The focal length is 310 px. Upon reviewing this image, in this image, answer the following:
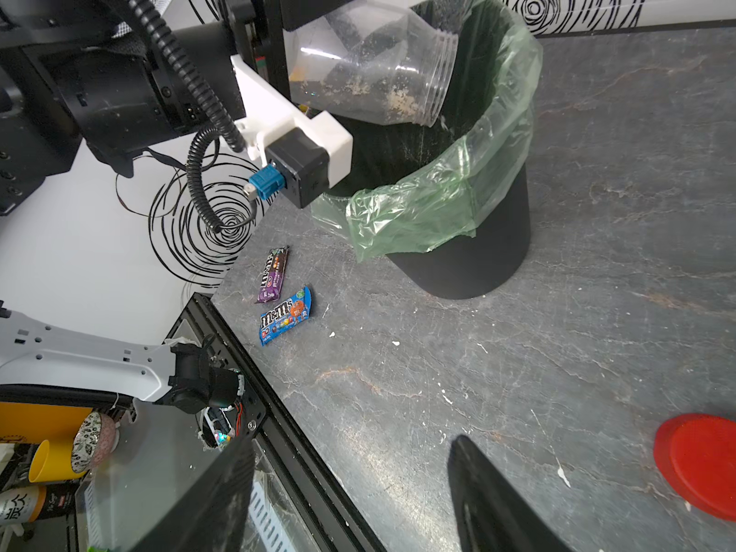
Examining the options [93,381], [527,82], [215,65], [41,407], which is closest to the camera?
[215,65]

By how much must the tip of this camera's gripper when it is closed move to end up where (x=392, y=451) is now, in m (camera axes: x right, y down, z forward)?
(0.035, 0.158, 0.303)

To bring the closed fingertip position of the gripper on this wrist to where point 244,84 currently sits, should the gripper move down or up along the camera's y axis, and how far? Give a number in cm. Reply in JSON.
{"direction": "up", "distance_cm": 15.8}

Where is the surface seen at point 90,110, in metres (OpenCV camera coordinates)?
(-0.161, -0.089, 0.169)

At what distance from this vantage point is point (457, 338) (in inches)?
16.13

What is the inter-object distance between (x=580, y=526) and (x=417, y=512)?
15.7cm

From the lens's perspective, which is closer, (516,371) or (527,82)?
(527,82)

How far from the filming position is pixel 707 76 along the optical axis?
378mm

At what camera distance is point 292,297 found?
0.570 meters

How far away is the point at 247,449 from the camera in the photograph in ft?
0.292

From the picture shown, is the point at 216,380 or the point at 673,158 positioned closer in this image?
the point at 673,158

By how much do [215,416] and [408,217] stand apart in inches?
21.19

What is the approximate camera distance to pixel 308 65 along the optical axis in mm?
210

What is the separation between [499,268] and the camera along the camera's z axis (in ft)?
1.214

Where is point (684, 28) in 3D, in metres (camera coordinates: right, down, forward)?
(0.401, -0.293, 0.415)

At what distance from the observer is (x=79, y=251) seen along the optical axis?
0.574 meters

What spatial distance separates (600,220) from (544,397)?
0.203 m

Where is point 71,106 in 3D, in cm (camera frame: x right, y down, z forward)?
(-16.9, -9.0, 16.6)

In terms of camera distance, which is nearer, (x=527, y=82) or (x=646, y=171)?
(x=527, y=82)

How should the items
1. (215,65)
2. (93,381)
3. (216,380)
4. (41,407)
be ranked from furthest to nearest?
(41,407), (216,380), (93,381), (215,65)

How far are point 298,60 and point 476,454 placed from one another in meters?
0.232

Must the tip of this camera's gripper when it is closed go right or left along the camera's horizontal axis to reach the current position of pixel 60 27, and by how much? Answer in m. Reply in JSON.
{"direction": "left", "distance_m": 0.149}

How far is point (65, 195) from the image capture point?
0.530 m

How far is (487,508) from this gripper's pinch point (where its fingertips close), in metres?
0.040

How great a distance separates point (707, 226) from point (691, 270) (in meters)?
0.047

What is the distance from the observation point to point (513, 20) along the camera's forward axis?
0.709ft

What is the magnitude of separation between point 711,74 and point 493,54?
1.052 ft
